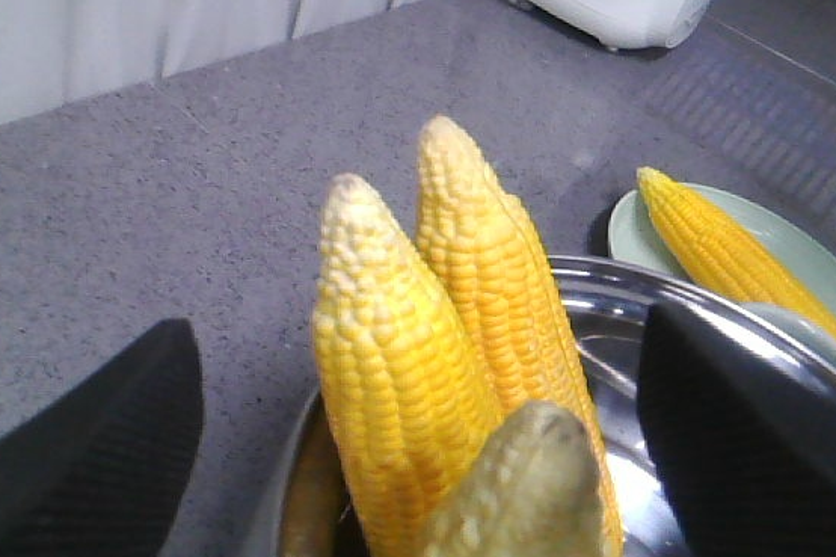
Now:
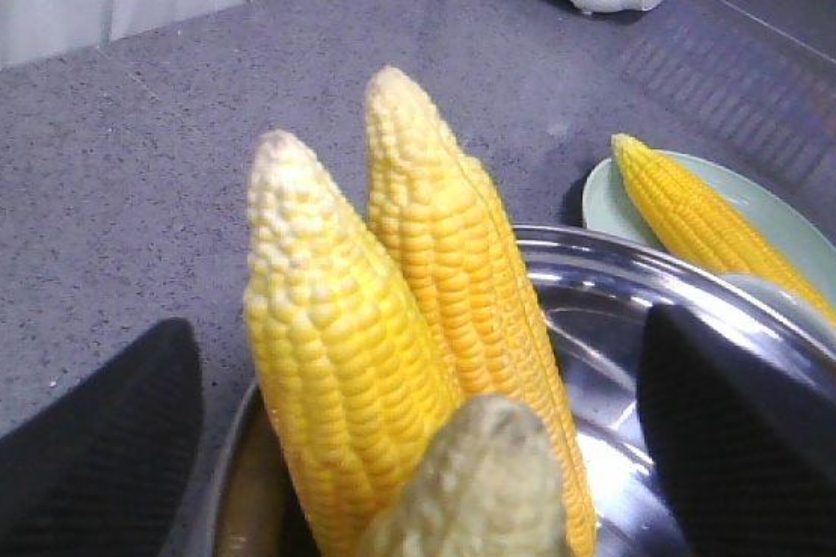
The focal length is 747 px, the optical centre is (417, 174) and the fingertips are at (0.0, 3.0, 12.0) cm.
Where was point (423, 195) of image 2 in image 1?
[468, 229]
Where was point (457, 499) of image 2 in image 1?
[511, 489]
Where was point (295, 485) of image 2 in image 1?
[349, 487]
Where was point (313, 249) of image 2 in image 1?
[377, 277]
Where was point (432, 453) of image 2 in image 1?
[489, 450]
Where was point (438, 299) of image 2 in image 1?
[480, 322]
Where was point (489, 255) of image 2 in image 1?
[527, 283]
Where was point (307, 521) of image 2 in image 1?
[358, 521]
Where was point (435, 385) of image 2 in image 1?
[479, 399]
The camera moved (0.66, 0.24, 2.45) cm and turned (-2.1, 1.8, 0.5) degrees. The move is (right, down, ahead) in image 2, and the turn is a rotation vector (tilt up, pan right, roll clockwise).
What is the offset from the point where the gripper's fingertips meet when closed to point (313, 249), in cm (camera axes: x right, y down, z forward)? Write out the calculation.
In image 1: (377, 277)
Lens distortion: small
Corrected for the turn = (377, 277) rotated by (2.1, -1.8, -0.5) degrees = (354, 250)
Parallax in x = 354 - 313 = 41 px
Pixels from centre = 354 - 417 = -63 px
Depth = (focal length · move right - pixels from centre · move ahead) / parallax = (747 · 0.66 - (-63) · 2.45) / 41 = (493.02 - (-154.35)) / 41 = 647.37 / 41 = 15.8 cm
Right of the camera = (x - centre x) · depth / focal length = (313 - 417) · 15.8 / 747 = -2.2 cm
Down from the camera = (y - centre y) · depth / focal length = (249 - 174) · 15.8 / 747 = 1.6 cm
Offset = (right, down, depth) - fingertips = (-2.2, 1.6, 15.8) - (0.0, 3.0, 12.0) = (-2.2, -1.4, 3.8) cm
Between the fingers? no
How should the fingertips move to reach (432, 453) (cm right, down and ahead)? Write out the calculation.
In image 1: (489, 450)
Lens distortion: small
Corrected for the turn = (489, 450) rotated by (2.1, -1.8, -0.5) degrees = (467, 418)
Parallax in x = 467 - 432 = 35 px
Pixels from centre = 467 - 417 = 50 px
Depth = (focal length · move right - pixels from centre · move ahead) / parallax = (747 · 0.66 - 50 · 2.45) / 35 = (493.02 - 122.5) / 35 = 370.52 / 35 = 10.6 cm
Right of the camera = (x - centre x) · depth / focal length = (432 - 417) · 10.6 / 747 = 0.2 cm
Down from the camera = (y - centre y) · depth / focal length = (453 - 174) · 10.6 / 747 = 4.0 cm
Offset = (right, down, depth) - fingertips = (0.2, 4.0, 10.6) - (0.0, 3.0, 12.0) = (0.2, 1.0, -1.4) cm
Between the fingers? yes
